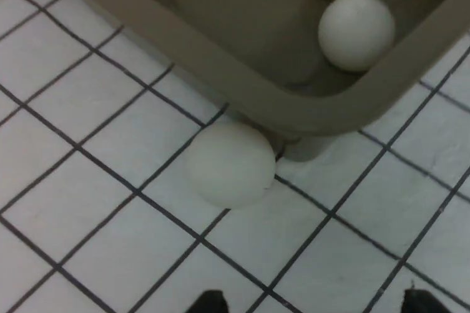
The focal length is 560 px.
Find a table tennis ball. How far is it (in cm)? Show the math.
Position in the image: (356, 25)
Edge pixels: (327, 59), (383, 3)
Span in the image = sqrt((383 - 327)^2 + (59 - 3)^2) = 79 px
Physical span: about 4.0 cm
Depth = focal length * physical span / span in the image = 560 * 4.0 / 79 = 28.4 cm
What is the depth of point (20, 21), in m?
0.318
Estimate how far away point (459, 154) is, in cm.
28.9
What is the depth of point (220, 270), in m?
0.254
